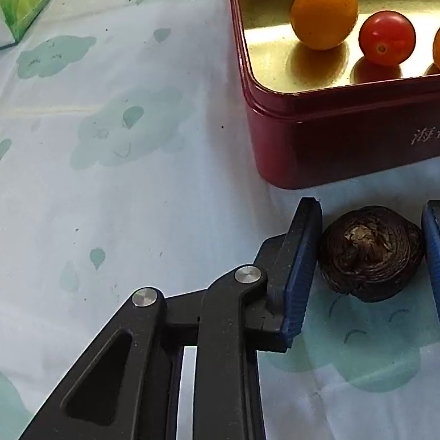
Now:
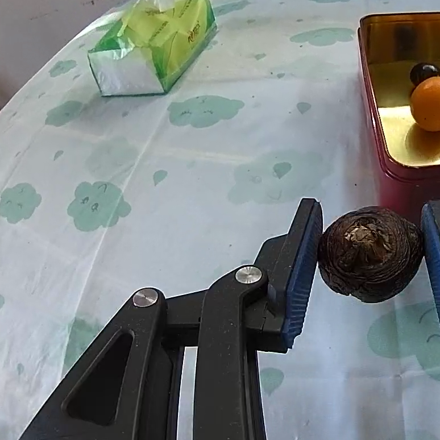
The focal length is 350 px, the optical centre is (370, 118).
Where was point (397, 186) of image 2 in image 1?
[270, 124]
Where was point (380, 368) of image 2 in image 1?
[289, 387]
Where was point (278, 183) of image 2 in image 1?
[127, 135]
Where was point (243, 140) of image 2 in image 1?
[90, 84]
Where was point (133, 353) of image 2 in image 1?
on the gripper
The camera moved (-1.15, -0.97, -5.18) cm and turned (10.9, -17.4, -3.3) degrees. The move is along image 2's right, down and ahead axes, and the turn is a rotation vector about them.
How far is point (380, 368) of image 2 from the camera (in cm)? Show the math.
In image 1: (289, 387)
Lens distortion: too large to triangulate
Depth by eye ≈ 12.5 cm
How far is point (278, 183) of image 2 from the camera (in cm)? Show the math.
In image 1: (127, 135)
Lens distortion: too large to triangulate
Depth by eye ≈ 20.9 cm
